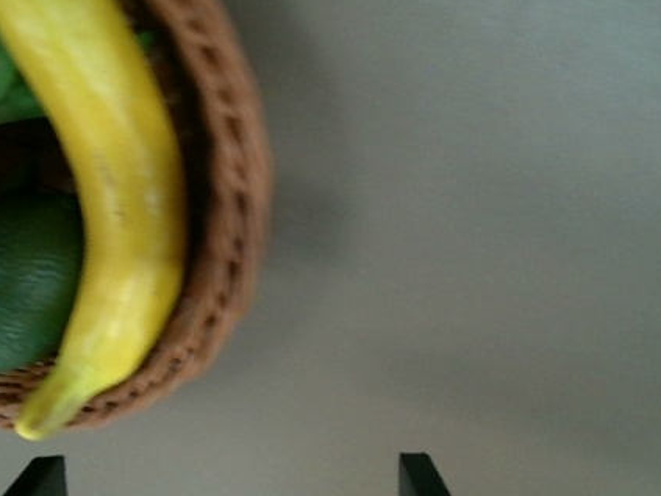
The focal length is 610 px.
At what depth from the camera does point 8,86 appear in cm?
21.1

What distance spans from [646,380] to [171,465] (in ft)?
0.87

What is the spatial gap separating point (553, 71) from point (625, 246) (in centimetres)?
9.0

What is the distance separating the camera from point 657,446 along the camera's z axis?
0.34m

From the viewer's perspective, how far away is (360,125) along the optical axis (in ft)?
0.89

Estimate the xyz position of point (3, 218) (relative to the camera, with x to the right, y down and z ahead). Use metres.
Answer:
(-0.133, -0.012, 0.234)

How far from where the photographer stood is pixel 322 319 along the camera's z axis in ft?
1.03

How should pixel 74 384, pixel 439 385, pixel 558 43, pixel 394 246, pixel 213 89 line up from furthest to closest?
pixel 439 385 > pixel 394 246 > pixel 558 43 > pixel 74 384 > pixel 213 89

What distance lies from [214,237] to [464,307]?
140mm

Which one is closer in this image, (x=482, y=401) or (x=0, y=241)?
(x=0, y=241)

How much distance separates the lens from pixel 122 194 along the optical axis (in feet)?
0.72

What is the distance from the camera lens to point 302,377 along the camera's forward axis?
0.33m

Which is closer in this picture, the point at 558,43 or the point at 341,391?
the point at 558,43

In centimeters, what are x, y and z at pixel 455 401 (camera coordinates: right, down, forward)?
(6.6, 8.2, 33.0)

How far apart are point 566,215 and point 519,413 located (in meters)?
0.11

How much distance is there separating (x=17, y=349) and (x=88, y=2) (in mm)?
143

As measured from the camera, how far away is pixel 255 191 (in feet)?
0.69

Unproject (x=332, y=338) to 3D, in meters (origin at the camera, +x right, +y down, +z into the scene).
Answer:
(0.000, 0.047, 0.317)

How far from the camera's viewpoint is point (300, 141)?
0.904 feet

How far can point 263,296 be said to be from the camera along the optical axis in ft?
1.01

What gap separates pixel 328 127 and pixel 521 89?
83 millimetres

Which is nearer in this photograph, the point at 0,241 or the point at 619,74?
the point at 0,241

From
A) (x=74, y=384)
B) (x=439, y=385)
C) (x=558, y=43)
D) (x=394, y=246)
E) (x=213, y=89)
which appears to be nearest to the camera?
(x=213, y=89)
